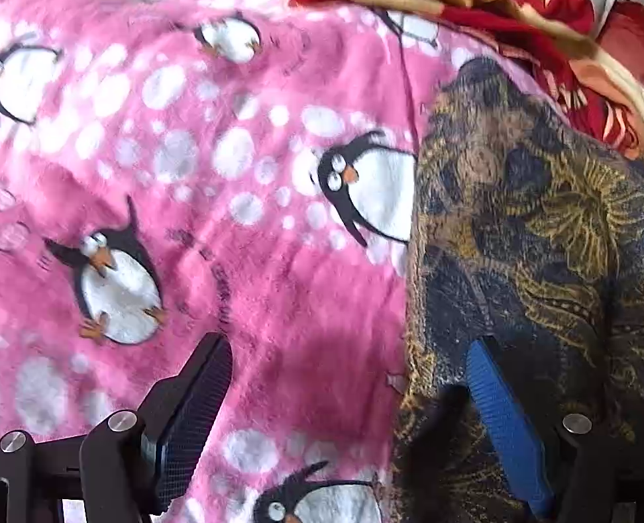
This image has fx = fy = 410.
Say the depth of the pink fleece penguin blanket at pixel x=123, y=181.
[1] 5.7 inches [2] 11.8 inches
1
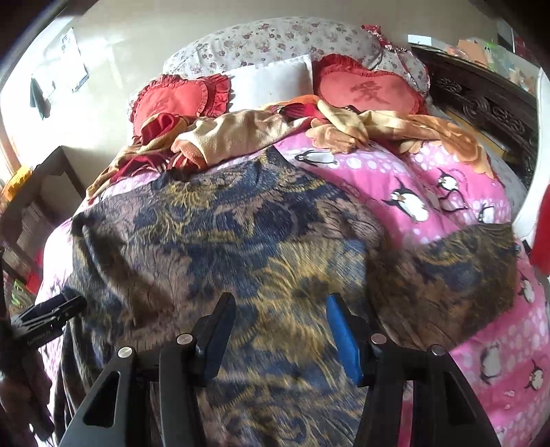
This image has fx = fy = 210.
Say the depth of the white pillow at pixel x=271, y=82.
[1] 20.1 inches [2] 29.0 inches [3] 14.0 inches
1
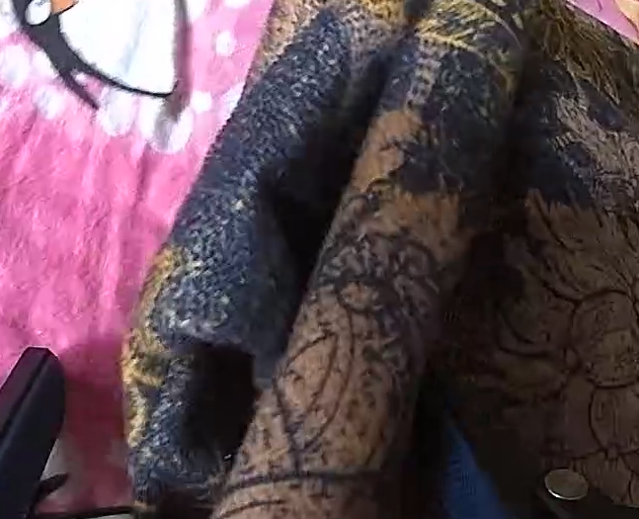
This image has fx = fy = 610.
Say the depth of the dark brown-and-navy patterned garment at pixel x=439, y=203.
[1] 1.0 inches [2] 1.9 inches [3] 3.3 inches
3
